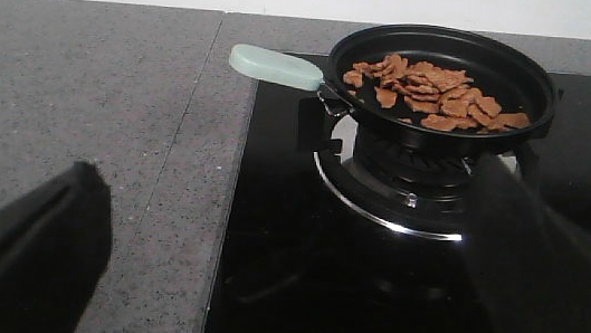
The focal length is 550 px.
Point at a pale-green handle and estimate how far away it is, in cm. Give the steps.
Location: (260, 64)
Edge pixels: (230, 56), (323, 79)
Span in pixels = sqrt((323 - 230)^2 + (79 - 56)^2) = 96 px
Real span: about 6.3 cm
Distance from the camera = focal length * real span / span in pixels = 550 * 6.3 / 96 = 36.1 cm
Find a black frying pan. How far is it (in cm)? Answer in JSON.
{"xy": [504, 73], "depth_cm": 45.1}
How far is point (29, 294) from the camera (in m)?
0.076
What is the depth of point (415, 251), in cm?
37.2
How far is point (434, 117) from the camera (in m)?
0.390
